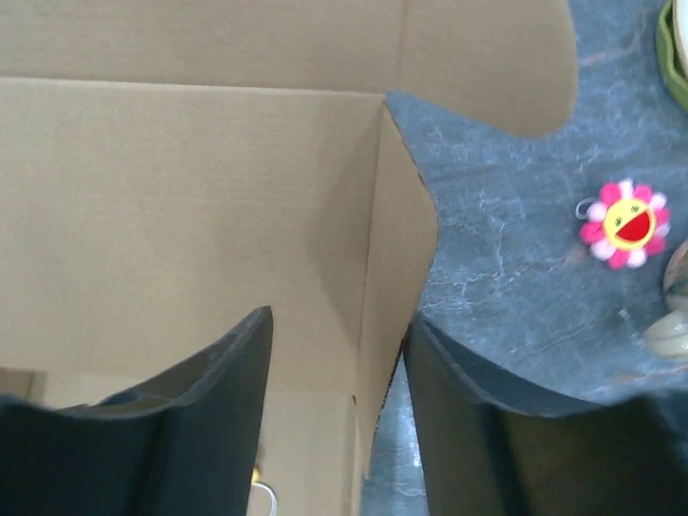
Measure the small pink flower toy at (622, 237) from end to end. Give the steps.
Real size ≈ 6.8 cm
Edges: (613, 268), (639, 184)
Size in the image = sqrt((639 - 613)^2 + (268 - 184)^2) = 88 px
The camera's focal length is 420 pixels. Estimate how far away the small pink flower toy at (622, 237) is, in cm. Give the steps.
Distance = focal length * real size / size in the image = 420 * 6.8 / 88 = 32.5 cm
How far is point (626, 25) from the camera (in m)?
0.37
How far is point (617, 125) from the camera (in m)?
0.35
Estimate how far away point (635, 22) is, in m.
0.37
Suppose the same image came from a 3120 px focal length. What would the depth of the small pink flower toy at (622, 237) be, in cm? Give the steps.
Distance = focal length * real size / size in the image = 3120 * 6.8 / 88 = 241.1 cm
